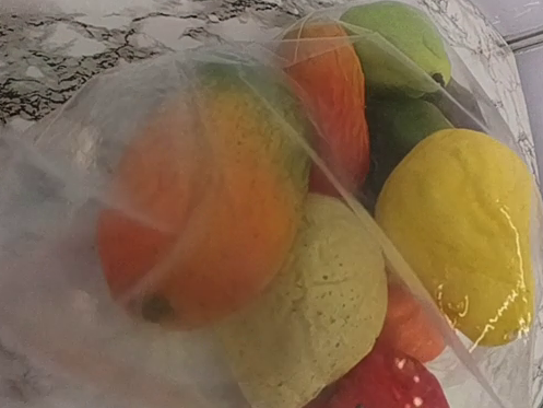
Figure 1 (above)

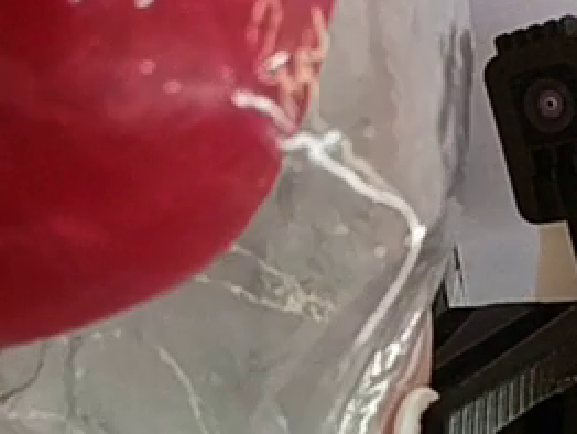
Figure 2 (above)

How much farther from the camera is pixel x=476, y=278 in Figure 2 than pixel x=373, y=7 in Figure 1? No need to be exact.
50 centimetres
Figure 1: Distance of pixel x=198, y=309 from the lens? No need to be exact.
~11 centimetres
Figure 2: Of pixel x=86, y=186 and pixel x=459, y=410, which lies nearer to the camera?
pixel x=86, y=186
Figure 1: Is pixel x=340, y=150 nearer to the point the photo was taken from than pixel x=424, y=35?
yes
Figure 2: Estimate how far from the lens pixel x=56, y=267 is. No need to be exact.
~7 centimetres
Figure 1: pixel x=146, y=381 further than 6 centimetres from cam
yes
